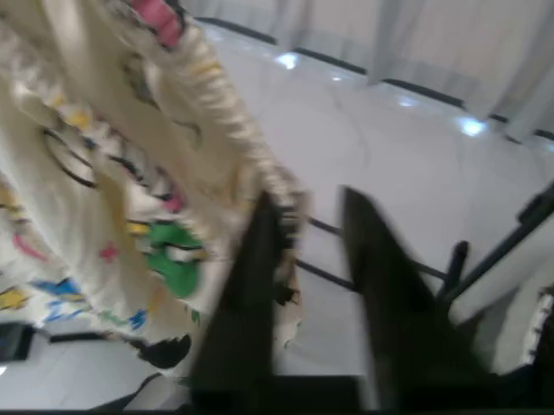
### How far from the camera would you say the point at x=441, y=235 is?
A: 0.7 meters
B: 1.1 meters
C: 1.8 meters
B

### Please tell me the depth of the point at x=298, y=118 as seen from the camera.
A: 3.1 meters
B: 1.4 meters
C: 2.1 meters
B

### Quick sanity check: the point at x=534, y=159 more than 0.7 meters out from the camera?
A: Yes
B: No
A

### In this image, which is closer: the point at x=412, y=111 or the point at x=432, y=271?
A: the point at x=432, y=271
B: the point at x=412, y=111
A

